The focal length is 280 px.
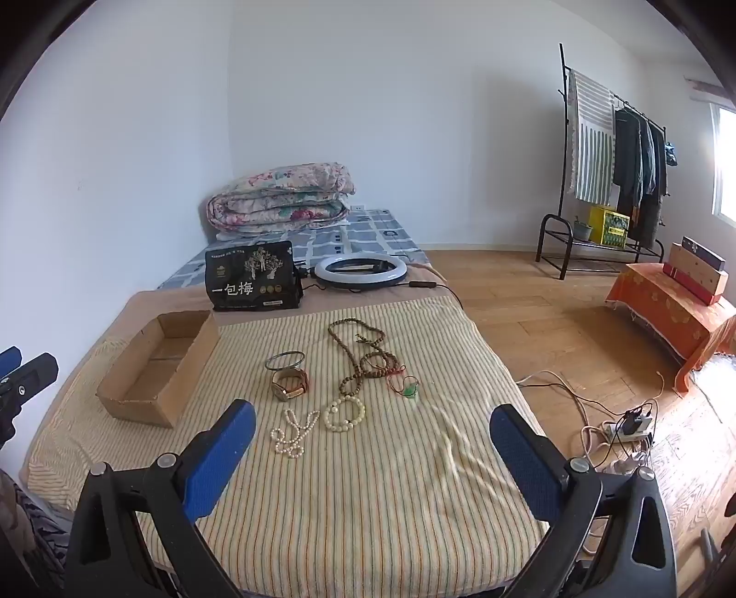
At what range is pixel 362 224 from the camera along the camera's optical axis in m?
1.38

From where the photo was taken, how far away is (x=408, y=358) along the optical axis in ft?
1.55

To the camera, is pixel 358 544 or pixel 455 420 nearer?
pixel 358 544

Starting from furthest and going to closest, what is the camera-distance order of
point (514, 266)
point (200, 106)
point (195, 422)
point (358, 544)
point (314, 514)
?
point (514, 266) > point (200, 106) > point (195, 422) > point (314, 514) > point (358, 544)

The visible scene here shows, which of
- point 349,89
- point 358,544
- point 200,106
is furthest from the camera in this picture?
point 349,89

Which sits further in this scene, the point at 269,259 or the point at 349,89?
the point at 349,89

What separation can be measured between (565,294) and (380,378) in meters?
1.47

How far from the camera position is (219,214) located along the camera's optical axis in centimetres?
118.8

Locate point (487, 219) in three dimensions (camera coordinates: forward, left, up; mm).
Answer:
(1847, -854, 731)

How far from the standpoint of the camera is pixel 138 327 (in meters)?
0.57

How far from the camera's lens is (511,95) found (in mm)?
1340

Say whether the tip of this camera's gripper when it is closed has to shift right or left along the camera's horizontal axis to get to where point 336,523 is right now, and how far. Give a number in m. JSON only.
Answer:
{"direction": "left", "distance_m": 0.037}

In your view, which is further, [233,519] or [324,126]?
[324,126]

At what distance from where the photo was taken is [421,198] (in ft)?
5.74

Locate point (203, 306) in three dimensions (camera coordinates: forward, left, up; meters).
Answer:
(0.658, 0.442, 0.034)

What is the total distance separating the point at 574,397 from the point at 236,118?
224.6 cm

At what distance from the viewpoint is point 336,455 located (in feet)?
1.04

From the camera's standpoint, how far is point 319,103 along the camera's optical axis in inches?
53.39

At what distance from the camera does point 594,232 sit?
59.26 inches

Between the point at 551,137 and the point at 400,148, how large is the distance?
1.22 meters

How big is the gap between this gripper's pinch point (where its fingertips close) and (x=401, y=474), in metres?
0.22

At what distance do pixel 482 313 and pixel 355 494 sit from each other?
109.0cm

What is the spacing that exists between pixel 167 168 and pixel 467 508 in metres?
1.39

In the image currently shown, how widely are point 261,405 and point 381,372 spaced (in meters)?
0.19

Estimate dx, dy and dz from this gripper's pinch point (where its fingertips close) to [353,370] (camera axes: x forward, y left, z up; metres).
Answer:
(0.320, 0.028, -0.046)

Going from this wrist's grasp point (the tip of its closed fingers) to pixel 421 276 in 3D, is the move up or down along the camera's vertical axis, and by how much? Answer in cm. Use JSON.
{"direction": "up", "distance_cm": 15.4}

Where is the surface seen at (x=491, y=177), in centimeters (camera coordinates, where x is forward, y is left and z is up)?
(168.2, -85.5, 100.1)
